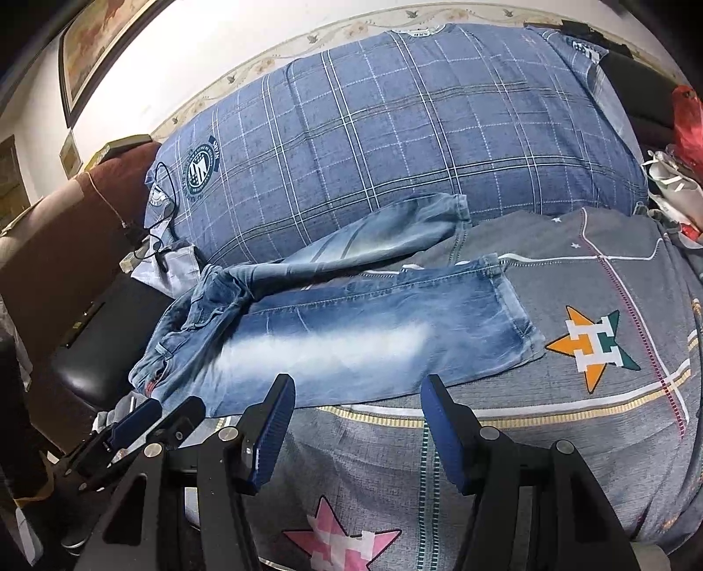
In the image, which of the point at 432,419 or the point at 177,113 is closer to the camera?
the point at 432,419

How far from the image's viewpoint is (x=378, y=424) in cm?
21.2

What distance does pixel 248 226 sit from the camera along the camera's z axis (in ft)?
1.805

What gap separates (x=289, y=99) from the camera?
1.383 feet

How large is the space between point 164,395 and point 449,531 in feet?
1.147

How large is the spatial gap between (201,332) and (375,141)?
0.457 metres

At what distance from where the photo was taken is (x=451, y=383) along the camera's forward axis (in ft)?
0.698

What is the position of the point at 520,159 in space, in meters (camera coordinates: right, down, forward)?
(0.299, -0.268, 0.357)

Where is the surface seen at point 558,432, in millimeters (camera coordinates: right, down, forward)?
(159, 94, 147)

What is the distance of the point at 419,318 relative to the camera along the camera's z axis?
0.277 m

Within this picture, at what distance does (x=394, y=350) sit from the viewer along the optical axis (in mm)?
258

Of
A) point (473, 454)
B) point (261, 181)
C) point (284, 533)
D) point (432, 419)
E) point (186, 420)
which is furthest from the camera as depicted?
point (261, 181)

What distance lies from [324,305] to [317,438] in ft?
0.594

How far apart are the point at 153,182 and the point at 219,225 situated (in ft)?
1.058

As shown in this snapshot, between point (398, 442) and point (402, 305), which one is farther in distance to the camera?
point (402, 305)

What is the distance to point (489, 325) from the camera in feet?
0.790

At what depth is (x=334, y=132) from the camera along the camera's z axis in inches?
17.03
